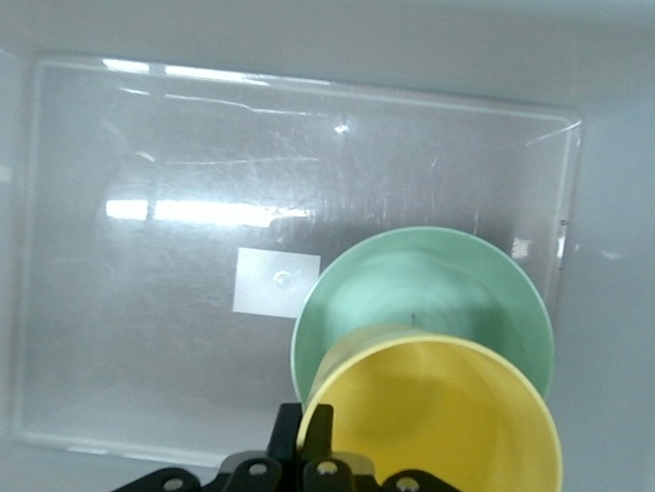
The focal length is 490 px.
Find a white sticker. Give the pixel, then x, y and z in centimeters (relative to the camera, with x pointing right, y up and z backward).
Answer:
(274, 282), at (-2.9, -2.0, -26.6)

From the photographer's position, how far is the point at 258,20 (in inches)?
8.10

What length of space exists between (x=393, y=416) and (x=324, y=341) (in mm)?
58

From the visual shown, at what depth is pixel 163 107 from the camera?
0.264m

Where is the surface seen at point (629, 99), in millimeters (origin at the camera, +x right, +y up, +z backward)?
(138, 67, -220)

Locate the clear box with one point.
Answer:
(155, 150)

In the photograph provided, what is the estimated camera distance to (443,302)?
263 millimetres

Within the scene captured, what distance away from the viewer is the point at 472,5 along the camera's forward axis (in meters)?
0.173

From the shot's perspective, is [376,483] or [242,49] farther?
[242,49]

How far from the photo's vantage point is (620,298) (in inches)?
8.44

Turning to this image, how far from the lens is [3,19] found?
0.229 m

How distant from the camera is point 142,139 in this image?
26.5 centimetres

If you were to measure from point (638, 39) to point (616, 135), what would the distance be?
0.063 m

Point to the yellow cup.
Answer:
(456, 432)

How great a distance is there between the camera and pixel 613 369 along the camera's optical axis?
0.214m

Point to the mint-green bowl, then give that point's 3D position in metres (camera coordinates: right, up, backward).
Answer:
(431, 288), at (0.057, -0.023, -0.264)

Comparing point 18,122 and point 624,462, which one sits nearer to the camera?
point 624,462

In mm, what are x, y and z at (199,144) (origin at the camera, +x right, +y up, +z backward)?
(-69, 54, -265)

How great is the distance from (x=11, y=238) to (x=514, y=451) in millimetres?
268

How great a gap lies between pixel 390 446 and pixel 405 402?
20mm

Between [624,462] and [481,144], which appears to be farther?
[481,144]
